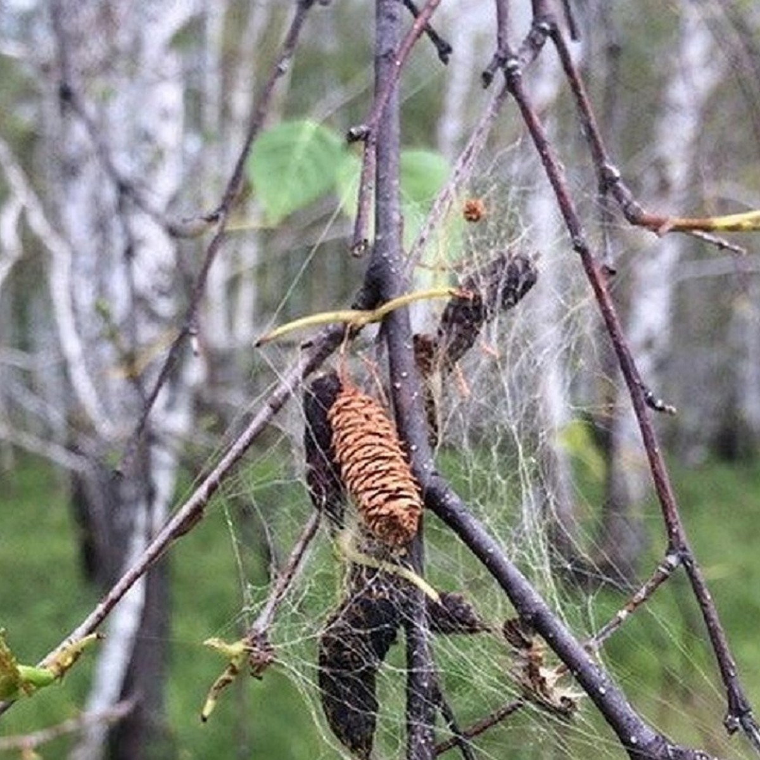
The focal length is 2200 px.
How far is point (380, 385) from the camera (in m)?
0.381
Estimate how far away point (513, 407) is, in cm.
45.1
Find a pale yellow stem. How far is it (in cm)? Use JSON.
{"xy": [358, 315], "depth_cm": 37.7}
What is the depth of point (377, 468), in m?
0.348
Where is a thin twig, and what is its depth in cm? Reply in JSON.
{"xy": [588, 645], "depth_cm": 35.9}
